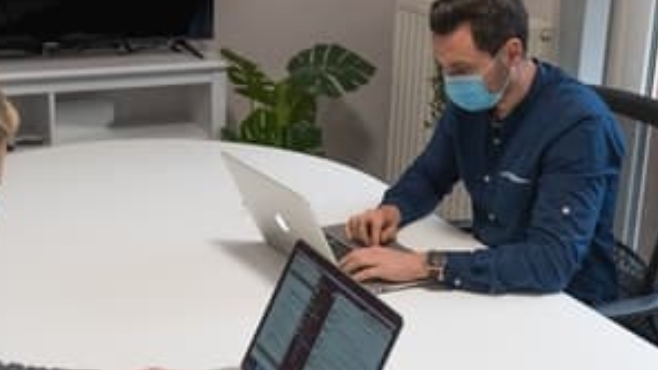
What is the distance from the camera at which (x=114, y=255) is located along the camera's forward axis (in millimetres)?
2021

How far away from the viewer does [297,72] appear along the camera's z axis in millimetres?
3897

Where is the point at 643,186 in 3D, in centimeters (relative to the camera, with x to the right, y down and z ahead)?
(79, 0, 289)

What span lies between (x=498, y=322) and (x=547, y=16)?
179 cm

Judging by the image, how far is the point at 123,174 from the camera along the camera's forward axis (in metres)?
2.51

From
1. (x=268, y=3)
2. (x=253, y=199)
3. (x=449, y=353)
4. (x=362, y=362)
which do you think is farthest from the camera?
(x=268, y=3)

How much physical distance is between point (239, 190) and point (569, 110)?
63 centimetres

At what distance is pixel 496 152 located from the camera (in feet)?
7.36

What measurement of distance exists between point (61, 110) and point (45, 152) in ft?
3.35

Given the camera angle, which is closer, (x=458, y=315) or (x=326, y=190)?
(x=458, y=315)

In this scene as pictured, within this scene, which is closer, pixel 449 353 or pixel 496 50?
pixel 449 353

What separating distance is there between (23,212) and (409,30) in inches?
73.7

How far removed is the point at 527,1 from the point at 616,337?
75.8 inches

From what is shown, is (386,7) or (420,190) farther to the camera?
(386,7)

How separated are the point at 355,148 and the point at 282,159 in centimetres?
172

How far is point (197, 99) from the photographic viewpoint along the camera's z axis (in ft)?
12.7

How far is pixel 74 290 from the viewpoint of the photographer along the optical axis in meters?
1.86

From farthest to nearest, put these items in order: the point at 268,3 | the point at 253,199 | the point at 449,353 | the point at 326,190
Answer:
the point at 268,3, the point at 326,190, the point at 253,199, the point at 449,353

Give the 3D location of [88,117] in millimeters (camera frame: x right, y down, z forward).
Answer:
(-793, -224, 3685)

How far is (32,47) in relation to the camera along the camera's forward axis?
364 cm

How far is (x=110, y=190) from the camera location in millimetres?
2395

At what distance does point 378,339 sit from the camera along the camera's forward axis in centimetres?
127

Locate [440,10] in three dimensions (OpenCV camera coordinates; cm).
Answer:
(21, -33, 212)
